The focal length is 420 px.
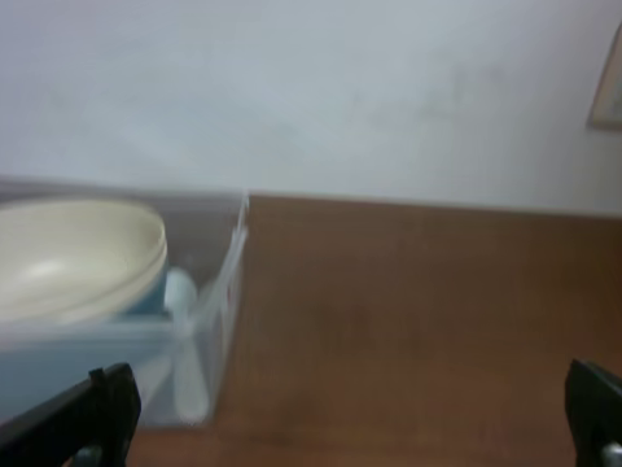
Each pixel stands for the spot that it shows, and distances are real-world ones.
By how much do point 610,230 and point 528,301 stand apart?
0.884 feet

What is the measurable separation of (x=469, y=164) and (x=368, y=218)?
0.565 feet

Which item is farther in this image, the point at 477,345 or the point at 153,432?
the point at 477,345

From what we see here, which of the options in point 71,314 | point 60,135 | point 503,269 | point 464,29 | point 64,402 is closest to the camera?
point 64,402

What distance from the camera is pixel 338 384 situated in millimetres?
318

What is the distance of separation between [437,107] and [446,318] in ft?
1.01

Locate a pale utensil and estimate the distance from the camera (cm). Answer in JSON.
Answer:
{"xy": [188, 345], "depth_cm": 24.1}

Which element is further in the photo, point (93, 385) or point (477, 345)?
point (477, 345)

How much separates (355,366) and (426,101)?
382mm

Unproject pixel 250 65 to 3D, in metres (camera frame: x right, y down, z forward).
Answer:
(-0.078, -0.221, 0.559)

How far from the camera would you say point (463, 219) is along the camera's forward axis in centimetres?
57.4

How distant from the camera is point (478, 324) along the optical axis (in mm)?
378

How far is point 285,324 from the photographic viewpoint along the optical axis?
1.237 ft

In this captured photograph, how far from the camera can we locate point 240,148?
0.61 metres

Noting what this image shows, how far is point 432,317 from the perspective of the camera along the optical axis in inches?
15.22

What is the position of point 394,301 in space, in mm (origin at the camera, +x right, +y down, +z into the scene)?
(82, 66, 406)

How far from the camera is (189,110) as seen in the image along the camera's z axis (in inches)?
23.41

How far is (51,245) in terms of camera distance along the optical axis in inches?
15.13
